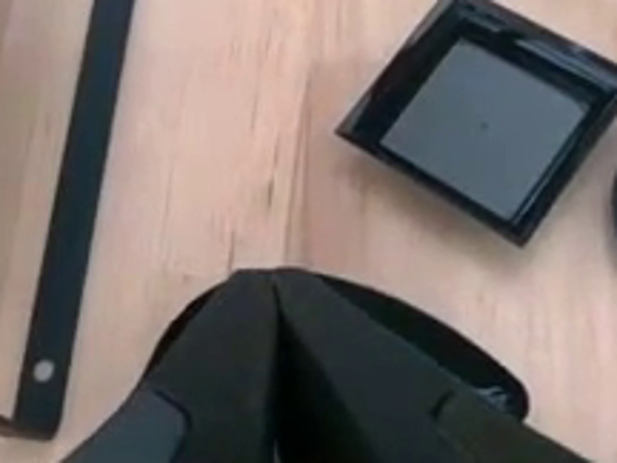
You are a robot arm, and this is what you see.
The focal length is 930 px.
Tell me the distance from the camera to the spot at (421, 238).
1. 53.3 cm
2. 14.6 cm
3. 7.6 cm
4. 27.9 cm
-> 4
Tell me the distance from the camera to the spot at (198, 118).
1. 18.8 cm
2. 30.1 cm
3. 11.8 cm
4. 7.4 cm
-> 2
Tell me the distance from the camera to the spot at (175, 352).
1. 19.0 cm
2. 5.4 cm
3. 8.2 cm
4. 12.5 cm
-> 3
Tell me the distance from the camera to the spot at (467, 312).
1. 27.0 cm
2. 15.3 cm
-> 1
